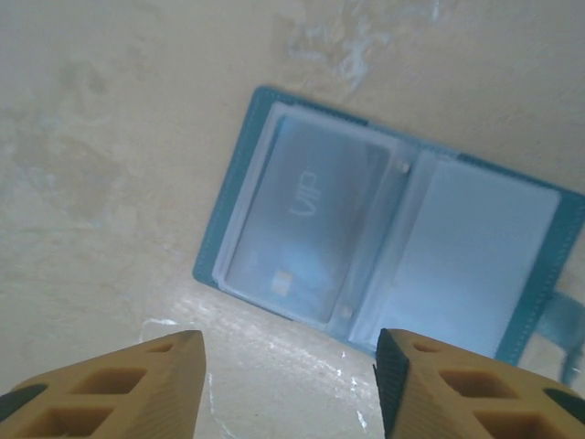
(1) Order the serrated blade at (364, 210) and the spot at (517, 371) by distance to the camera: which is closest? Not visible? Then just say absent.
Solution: absent
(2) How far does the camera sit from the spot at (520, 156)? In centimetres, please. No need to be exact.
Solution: Roughly 16 cm.
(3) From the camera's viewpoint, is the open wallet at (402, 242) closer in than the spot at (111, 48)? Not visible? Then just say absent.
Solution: Yes.
